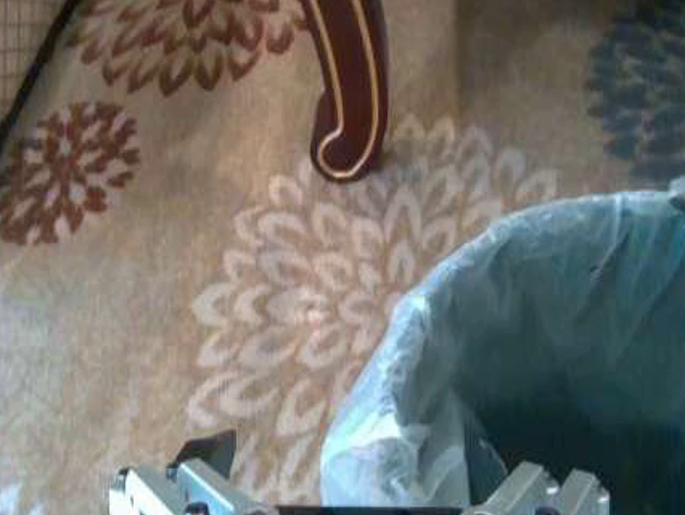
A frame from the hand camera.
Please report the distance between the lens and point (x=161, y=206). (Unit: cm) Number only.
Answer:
68.4
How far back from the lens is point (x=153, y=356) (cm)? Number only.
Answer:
57.1
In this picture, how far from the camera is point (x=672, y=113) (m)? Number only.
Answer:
0.644
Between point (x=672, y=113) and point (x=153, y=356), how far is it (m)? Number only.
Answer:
0.650
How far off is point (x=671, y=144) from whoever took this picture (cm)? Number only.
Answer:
62.2
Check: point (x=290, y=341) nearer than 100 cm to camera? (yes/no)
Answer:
Yes.
